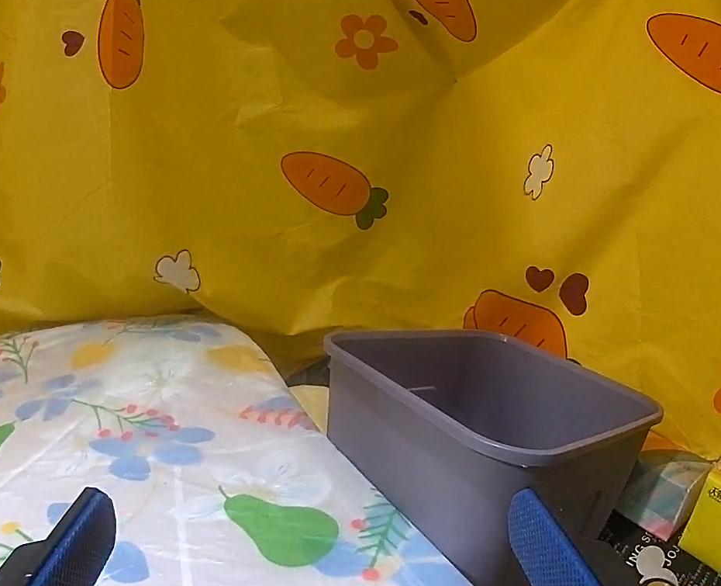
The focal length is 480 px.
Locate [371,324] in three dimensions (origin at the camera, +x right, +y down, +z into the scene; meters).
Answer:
(0.017, 0.047, 0.738)

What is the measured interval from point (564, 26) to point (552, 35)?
0.023m

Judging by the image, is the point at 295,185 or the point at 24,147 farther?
the point at 295,185

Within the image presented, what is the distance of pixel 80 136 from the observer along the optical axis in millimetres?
462

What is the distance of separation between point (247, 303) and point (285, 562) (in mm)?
433

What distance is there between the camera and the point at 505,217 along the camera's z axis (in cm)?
60.7

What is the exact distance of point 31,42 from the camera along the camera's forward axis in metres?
0.410

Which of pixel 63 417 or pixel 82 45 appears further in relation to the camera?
pixel 82 45

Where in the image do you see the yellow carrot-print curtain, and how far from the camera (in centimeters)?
(313,88), 63.5 centimeters

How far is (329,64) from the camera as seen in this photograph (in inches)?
24.36

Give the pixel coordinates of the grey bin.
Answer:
[476, 429]

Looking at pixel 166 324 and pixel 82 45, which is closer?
pixel 82 45

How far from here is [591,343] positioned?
532 mm

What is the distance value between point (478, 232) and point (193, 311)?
40.9cm

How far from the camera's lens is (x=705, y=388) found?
0.393 m

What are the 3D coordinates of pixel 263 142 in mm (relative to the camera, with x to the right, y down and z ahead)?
(-131, -213, 639)

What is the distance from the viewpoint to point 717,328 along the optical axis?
38.3 centimetres

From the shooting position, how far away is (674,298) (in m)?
0.430

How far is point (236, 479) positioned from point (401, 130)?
54.1 cm
